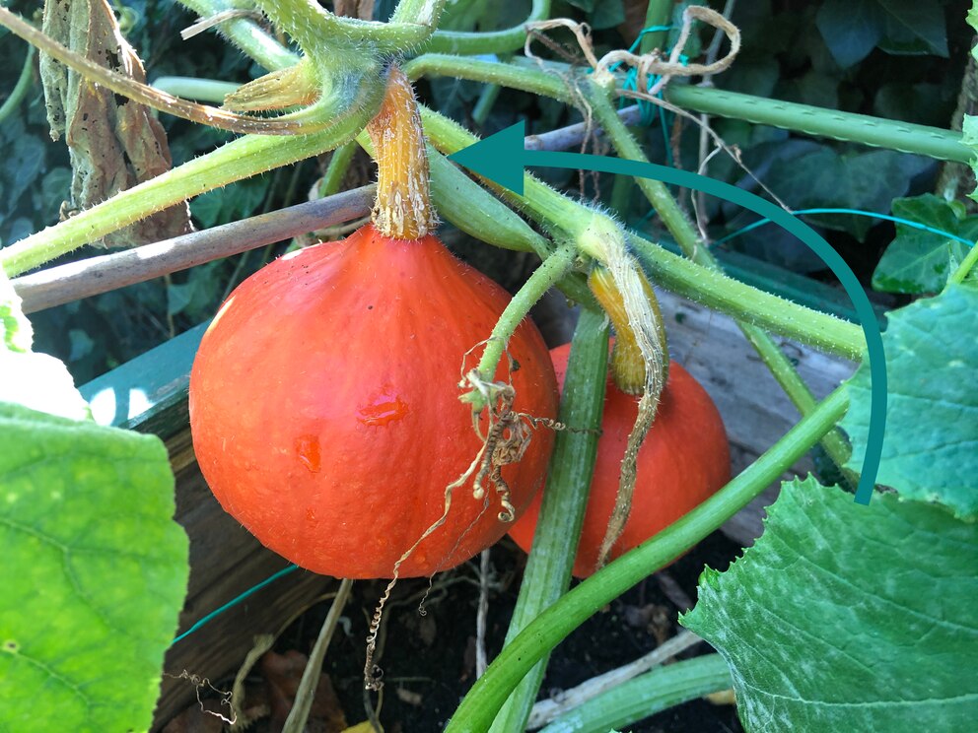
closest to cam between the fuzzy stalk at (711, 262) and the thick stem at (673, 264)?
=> The thick stem.
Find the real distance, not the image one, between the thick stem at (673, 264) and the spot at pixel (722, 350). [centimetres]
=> About 25.8 centimetres.
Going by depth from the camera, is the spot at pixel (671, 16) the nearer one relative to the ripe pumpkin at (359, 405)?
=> No.
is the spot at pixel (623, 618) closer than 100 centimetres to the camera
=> Yes.
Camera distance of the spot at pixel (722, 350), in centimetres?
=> About 88.1 centimetres.
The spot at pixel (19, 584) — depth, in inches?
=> About 17.2 inches.
